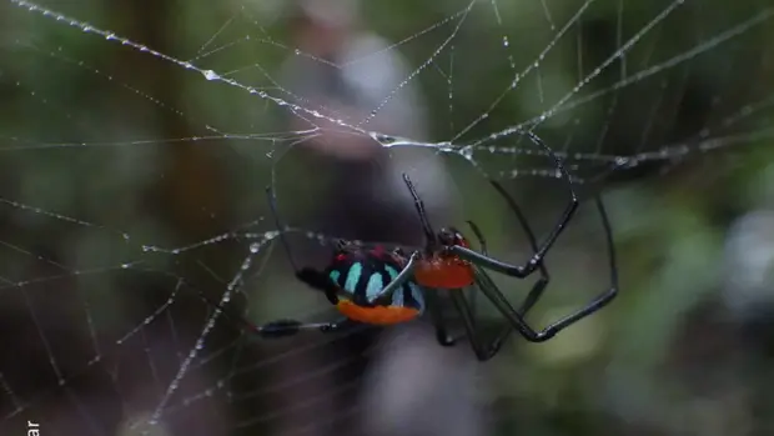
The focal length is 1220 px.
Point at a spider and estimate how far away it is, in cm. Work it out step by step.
Position in the image: (437, 270)
Opposite edges: (245, 322), (614, 260)
Size in pixels = √((614 − 245)² + (322 − 260)²) = 374 px
True size ≈ 3.2 cm
Depth = focal length × true size / size in pixels = 1220 × 3.2 / 374 = 10.4 cm
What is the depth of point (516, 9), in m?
0.150
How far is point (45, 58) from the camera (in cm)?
13.6
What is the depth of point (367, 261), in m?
0.104
